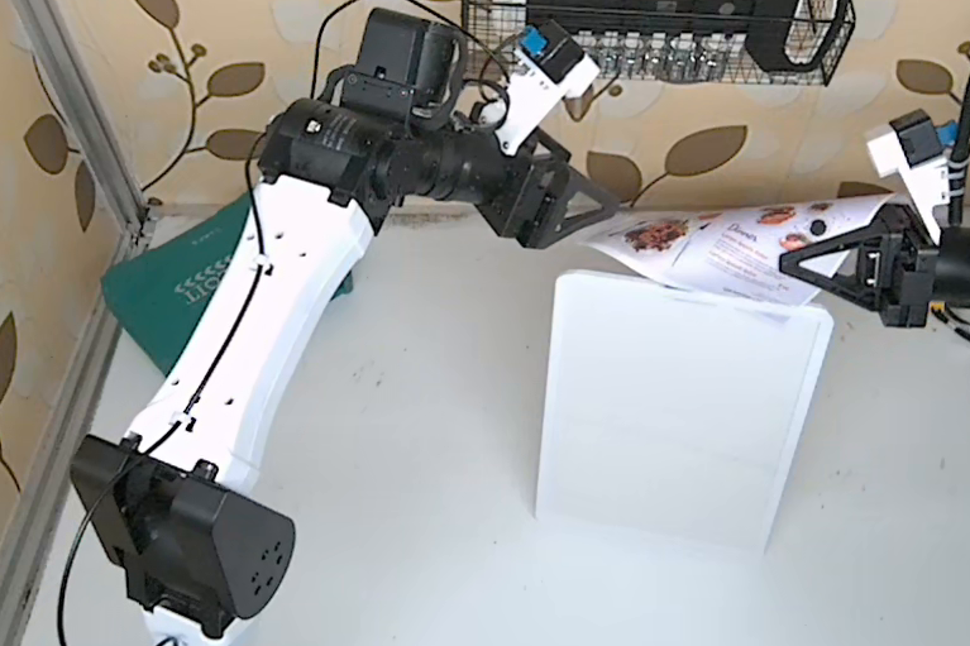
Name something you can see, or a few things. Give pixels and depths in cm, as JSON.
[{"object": "white narrow menu rack", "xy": [630, 374], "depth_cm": 78.1}]
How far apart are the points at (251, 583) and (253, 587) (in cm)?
0.6
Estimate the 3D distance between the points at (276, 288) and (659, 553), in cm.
54.9
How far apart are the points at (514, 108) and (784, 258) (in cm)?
24.0
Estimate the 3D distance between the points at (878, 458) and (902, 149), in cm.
45.6
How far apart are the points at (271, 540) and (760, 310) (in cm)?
42.2
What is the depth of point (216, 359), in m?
0.511
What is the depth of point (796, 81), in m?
0.909
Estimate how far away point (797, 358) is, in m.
0.773
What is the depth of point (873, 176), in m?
0.673
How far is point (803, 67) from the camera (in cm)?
91.0
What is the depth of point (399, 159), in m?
0.574
